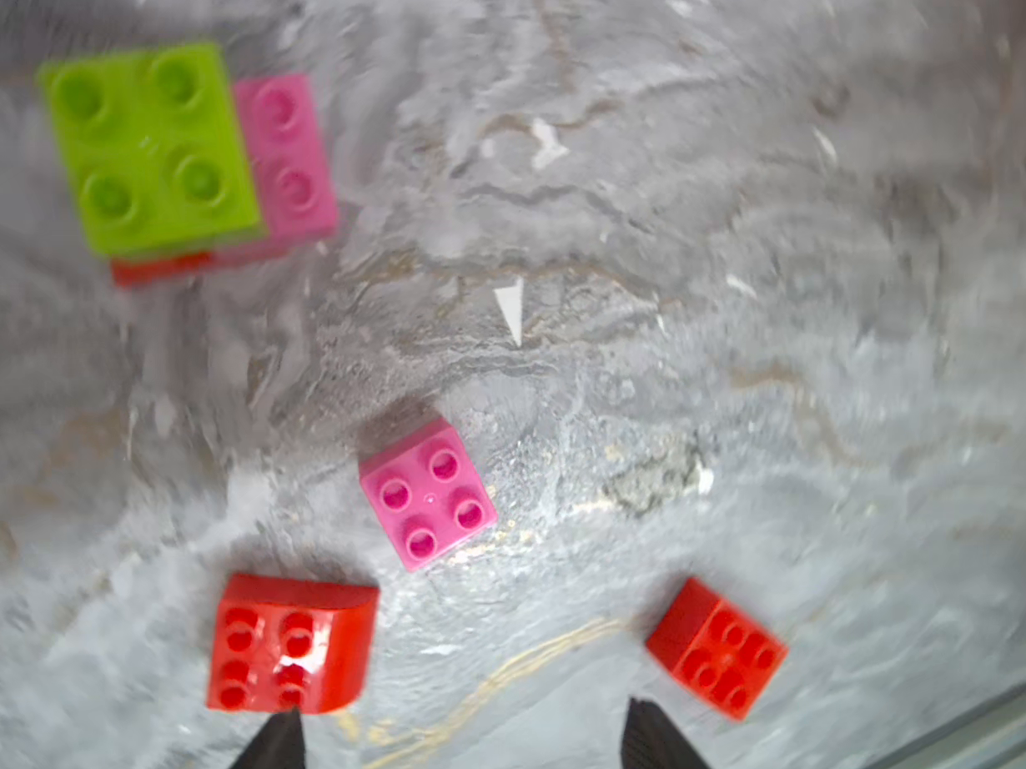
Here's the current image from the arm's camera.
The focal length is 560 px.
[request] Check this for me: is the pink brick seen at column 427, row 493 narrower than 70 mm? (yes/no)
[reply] Yes
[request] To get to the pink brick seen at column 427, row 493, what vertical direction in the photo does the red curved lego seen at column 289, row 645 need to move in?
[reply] up
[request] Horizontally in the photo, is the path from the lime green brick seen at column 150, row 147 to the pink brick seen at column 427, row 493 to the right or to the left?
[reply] right
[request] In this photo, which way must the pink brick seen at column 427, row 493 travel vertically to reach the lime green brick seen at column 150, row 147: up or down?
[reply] up
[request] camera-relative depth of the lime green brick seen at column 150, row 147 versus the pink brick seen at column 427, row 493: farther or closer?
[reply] closer
